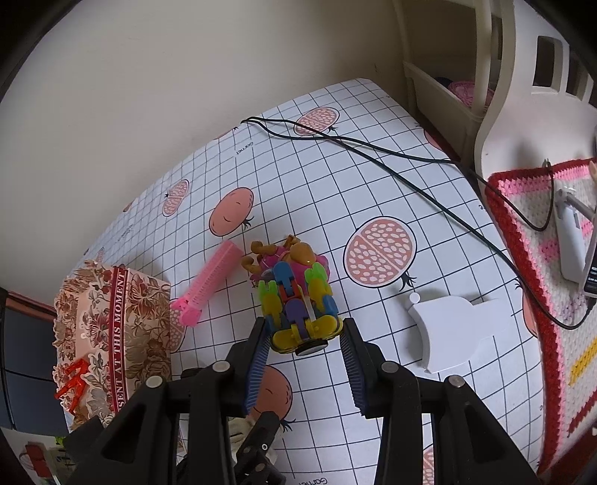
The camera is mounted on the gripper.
range offset the spot at (384, 222) behind the spot at (274, 332) = 10 cm.
farther item, the multicoloured toy near (299, 310) vs the floral box near (112, 328) = The floral box.
the spot at (251, 79) depth = 29 cm.
